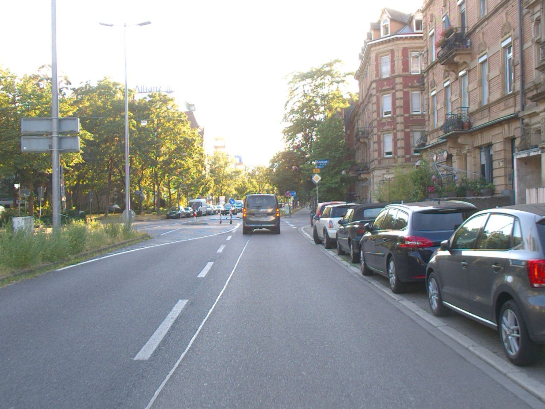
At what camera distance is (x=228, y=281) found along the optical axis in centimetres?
1198

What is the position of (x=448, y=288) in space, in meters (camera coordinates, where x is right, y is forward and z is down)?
(2.24, 7.57, 1.02)

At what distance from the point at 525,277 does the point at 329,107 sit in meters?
70.2

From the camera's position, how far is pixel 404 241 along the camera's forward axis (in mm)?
9887

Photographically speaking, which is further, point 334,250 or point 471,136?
point 471,136

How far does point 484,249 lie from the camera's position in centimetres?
665

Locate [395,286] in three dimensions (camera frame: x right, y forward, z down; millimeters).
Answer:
(2100, 10171, 1343)

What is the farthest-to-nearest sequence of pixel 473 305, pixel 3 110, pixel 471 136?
1. pixel 3 110
2. pixel 471 136
3. pixel 473 305

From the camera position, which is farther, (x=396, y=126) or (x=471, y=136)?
(x=396, y=126)

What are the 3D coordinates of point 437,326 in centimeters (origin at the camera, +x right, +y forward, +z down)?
(211, 760, 149)

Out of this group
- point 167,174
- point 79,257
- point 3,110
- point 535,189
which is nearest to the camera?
point 79,257

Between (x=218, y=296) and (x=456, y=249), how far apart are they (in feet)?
13.9

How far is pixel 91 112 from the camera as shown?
202ft

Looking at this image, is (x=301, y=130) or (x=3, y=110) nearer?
(x=3, y=110)

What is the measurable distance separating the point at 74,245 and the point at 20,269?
3.30 meters

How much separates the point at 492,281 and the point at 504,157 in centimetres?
2053

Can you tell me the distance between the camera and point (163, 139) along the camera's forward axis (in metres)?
68.4

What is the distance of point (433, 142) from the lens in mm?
35456

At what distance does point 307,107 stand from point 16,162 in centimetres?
3944

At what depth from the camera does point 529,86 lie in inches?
886

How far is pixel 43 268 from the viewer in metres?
13.2

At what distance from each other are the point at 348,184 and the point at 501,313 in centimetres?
6216

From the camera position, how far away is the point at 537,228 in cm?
567
